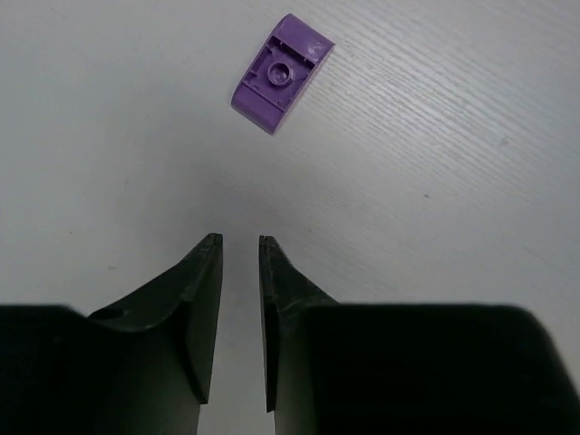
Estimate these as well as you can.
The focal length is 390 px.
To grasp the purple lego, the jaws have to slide right.
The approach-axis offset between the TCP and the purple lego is 0.120 metres.
